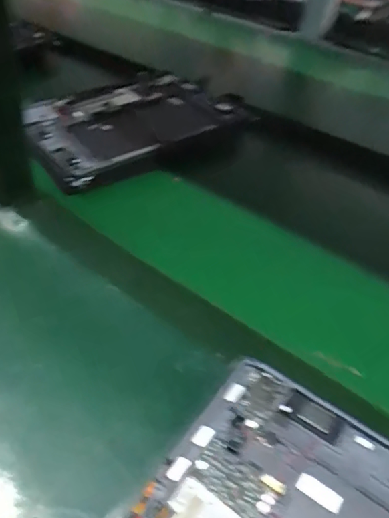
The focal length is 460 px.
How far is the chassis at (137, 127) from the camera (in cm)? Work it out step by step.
Endpoints: (33, 155), (238, 97)
Real size ≈ 26.8 cm
Size in the image = √((238 - 33)² + (155 - 97)²) = 213 px
Depth = focal length × real size / size in the image = 460 × 26.8 / 213 = 57.9 cm
